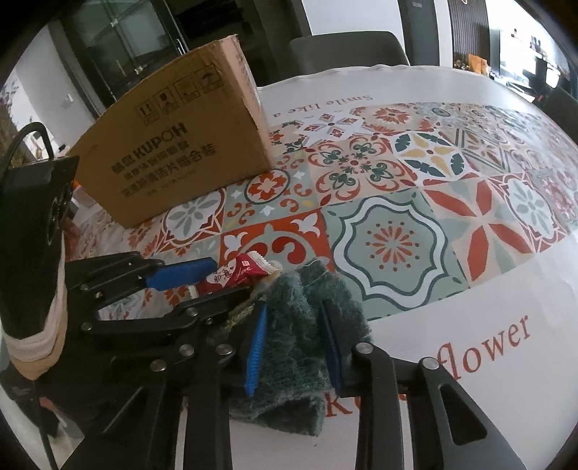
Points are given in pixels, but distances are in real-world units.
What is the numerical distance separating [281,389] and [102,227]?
0.432 m

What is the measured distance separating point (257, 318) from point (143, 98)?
0.654 feet

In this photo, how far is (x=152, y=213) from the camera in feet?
0.807

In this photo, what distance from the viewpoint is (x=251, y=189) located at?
0.225m

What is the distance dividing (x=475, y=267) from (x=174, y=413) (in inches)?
7.49

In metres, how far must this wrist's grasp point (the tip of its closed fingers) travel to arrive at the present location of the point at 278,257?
0.052

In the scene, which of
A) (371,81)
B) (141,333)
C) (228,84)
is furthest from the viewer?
(371,81)

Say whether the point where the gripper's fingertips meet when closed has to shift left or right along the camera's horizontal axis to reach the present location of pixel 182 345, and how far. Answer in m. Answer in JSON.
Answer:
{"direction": "left", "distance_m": 0.044}

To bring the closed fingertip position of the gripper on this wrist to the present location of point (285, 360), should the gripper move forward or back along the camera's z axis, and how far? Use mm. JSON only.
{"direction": "back", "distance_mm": 35}

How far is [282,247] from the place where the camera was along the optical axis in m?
0.175

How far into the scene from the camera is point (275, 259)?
0.557 feet

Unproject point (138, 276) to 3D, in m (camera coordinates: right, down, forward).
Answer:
(-0.105, 0.019, 0.125)

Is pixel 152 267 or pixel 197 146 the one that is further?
pixel 197 146

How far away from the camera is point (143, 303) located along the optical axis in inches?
7.15

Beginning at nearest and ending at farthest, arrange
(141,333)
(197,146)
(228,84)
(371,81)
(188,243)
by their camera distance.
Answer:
(141,333) < (228,84) < (197,146) < (188,243) < (371,81)

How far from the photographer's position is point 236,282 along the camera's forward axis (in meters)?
0.148

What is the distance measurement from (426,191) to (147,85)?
0.260 metres

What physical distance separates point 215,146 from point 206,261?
11.2cm

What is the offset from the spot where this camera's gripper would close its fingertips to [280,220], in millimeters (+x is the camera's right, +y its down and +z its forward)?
(-12, -61, 62)

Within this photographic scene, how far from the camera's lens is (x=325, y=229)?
17.3 cm

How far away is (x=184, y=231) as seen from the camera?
218 mm

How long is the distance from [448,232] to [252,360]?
0.162m

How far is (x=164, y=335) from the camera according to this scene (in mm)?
87

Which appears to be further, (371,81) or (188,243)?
(371,81)

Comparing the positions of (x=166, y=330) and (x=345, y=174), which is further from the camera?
(x=345, y=174)

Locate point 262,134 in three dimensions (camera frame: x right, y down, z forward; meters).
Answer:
(-0.030, -0.118, 0.206)

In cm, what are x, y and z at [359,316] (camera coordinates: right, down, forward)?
(3.7, 3.7, 11.6)
